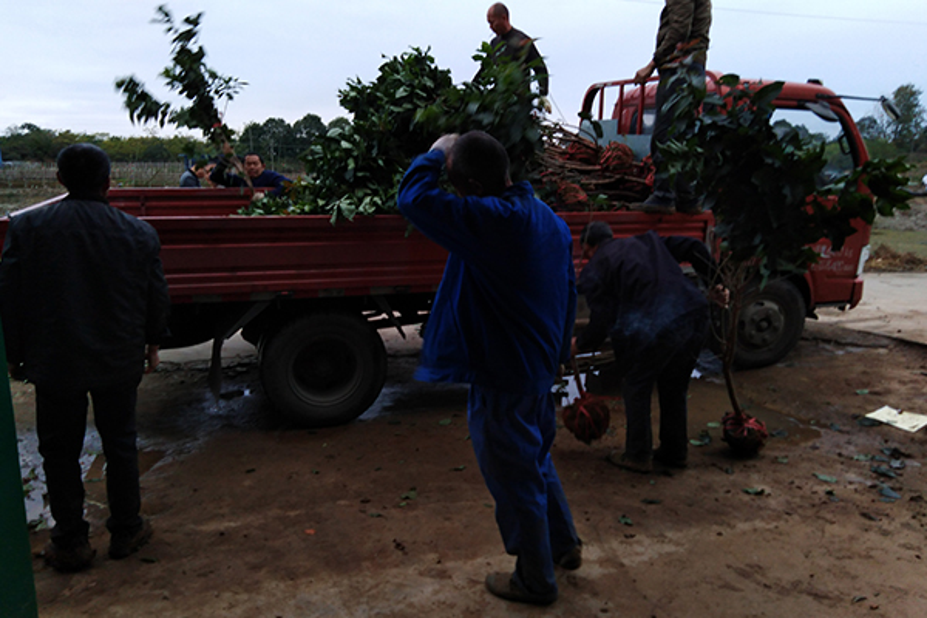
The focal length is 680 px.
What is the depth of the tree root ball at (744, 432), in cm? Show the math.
Edges: (722, 435), (768, 435)
Real size ≈ 30.1 cm
Size in pixels = 768 - 722 = 46 px
Distance from the camera = focal length × real size / size in pixels = 680 × 30.1 / 46 = 445.0 cm
